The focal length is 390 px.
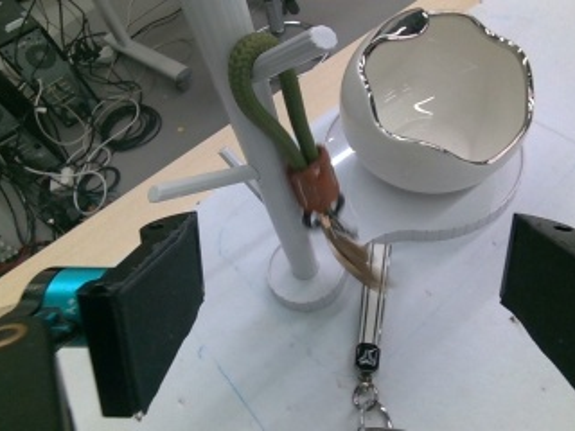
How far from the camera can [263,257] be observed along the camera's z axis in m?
0.32

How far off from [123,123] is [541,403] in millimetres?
1515

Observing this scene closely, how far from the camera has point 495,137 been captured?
0.896 ft

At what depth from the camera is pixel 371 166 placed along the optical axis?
276 mm

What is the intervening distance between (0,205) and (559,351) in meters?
1.53

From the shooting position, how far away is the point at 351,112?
0.26 metres

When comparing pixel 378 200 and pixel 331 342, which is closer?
pixel 331 342

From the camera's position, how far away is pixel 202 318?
0.975 ft

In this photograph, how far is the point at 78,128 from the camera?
148.3 centimetres

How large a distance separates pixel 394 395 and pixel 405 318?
5.1cm

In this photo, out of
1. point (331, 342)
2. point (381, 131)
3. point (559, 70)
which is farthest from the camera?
point (559, 70)

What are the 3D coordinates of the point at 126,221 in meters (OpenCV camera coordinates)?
(-0.153, 0.006, 0.385)

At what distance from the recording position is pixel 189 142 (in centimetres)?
135.6

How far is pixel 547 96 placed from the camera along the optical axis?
0.35 m

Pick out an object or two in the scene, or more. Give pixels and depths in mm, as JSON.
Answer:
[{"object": "white stand", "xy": [248, 142], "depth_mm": 166}]

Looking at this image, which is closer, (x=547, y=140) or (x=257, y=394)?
(x=257, y=394)

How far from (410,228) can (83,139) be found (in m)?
1.43

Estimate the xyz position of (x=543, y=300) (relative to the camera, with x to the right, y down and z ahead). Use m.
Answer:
(0.057, 0.019, 0.082)
